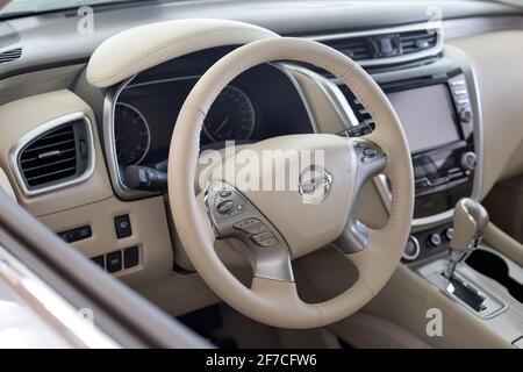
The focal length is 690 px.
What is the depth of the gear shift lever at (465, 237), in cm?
164.9
